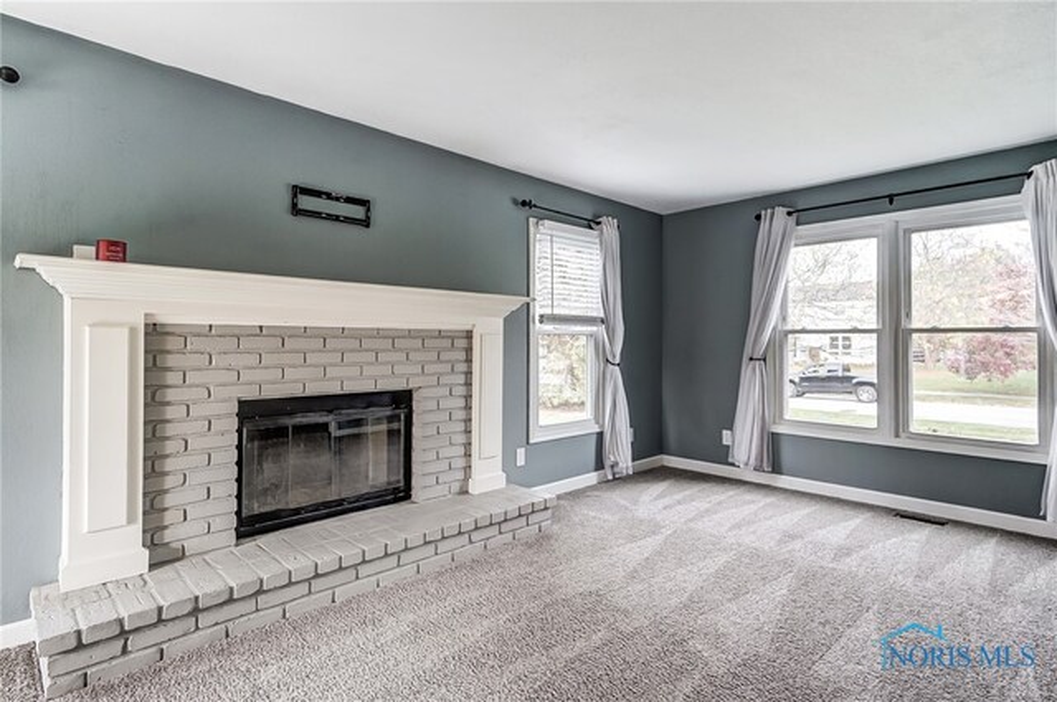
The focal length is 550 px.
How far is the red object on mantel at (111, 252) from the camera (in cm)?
222.1
